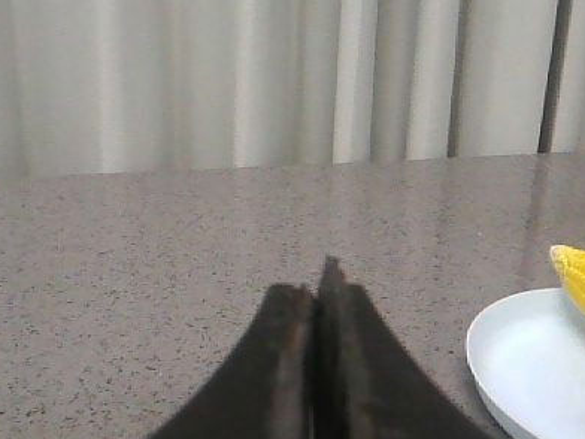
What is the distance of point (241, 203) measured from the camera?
666 mm

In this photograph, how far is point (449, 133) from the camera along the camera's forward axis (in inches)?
32.47

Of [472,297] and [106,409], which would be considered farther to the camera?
[472,297]

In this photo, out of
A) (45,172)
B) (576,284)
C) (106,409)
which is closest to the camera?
(106,409)

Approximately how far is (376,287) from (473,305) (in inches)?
2.69

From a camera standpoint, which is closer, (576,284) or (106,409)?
(106,409)

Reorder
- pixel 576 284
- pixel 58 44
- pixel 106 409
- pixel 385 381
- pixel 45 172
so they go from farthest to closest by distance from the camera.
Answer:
pixel 45 172
pixel 58 44
pixel 576 284
pixel 106 409
pixel 385 381

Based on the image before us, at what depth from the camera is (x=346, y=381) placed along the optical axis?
0.087m

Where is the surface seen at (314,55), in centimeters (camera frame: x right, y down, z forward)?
(2.3, -17.1, 75.8)

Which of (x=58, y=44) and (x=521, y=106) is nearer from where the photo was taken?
(x=58, y=44)

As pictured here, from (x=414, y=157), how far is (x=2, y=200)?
1.390ft

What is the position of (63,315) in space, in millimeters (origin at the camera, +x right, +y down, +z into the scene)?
(-147, 61, 483)

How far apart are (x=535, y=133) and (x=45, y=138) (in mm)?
533

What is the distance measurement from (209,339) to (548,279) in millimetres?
256

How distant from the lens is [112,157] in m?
0.736

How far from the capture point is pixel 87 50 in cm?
69.7

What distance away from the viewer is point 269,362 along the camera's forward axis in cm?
9.0

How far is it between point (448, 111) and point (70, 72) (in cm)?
39.8

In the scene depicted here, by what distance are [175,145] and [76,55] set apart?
0.132 meters

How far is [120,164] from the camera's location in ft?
2.428

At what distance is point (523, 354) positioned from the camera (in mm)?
443

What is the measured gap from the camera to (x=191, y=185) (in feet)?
2.323

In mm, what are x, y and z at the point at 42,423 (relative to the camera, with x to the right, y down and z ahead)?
(-126, 102, 386)
